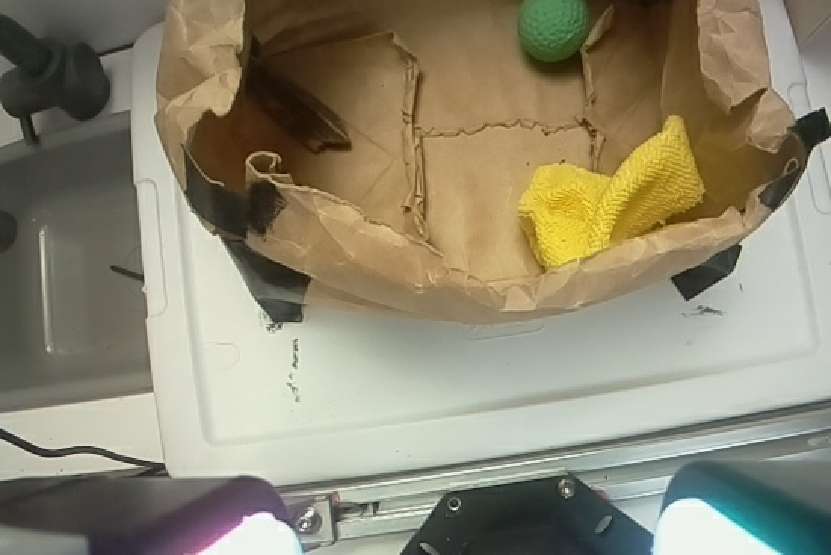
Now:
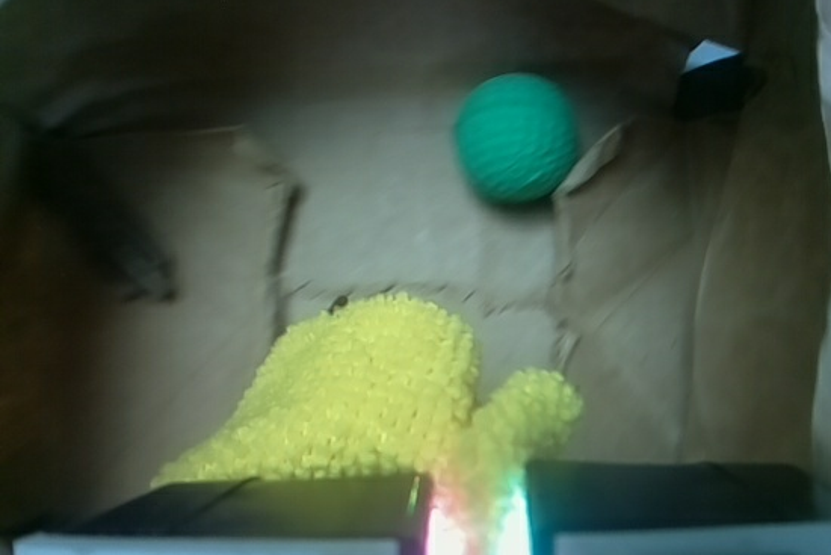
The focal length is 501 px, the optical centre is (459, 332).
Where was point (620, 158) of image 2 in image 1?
[614, 28]
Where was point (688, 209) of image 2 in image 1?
[658, 56]
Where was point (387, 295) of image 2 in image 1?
[483, 132]
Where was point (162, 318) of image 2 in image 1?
[344, 159]
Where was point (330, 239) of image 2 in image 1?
[443, 101]
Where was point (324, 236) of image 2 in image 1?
[440, 99]
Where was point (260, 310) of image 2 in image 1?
[407, 146]
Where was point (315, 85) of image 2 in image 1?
[424, 9]
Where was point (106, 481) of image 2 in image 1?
hidden
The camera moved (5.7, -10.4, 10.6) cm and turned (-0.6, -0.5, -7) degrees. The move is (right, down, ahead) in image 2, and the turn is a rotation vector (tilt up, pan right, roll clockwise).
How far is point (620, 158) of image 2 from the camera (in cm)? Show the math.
In image 1: (614, 28)
Lens distortion: too large to triangulate
Depth ≈ 16.7 cm
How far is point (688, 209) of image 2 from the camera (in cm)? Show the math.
In image 1: (658, 56)
Lens distortion: too large to triangulate
Depth ≈ 17.0 cm
